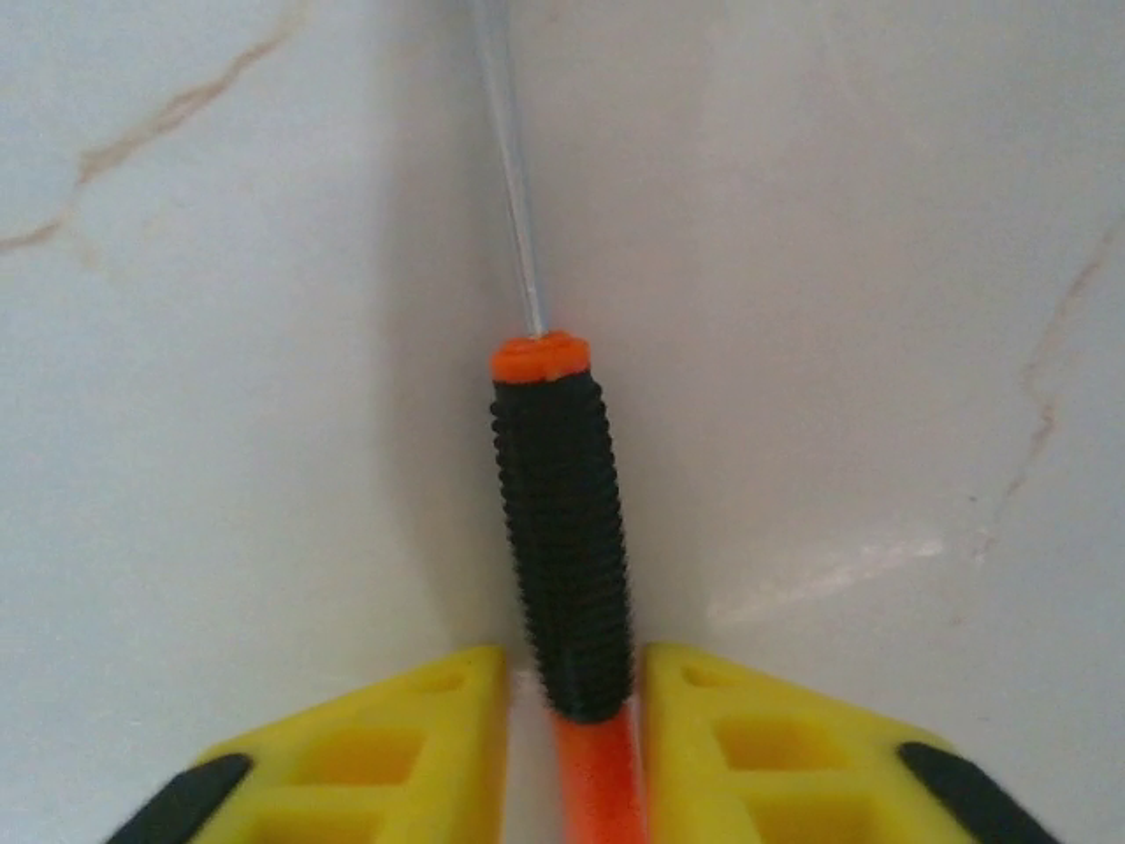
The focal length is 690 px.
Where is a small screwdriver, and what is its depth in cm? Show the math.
Location: (552, 440)
Opposite edges: (492, 430), (606, 415)
Size in the image = √((606 - 492)² + (430 - 415)²) = 115 px
Actual size ≈ 1.3 cm
Depth = focal length × actual size / size in the image = 690 × 1.3 / 115 = 7.8 cm
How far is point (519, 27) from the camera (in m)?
0.07
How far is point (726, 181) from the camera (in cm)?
8.1
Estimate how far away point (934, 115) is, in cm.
8.2
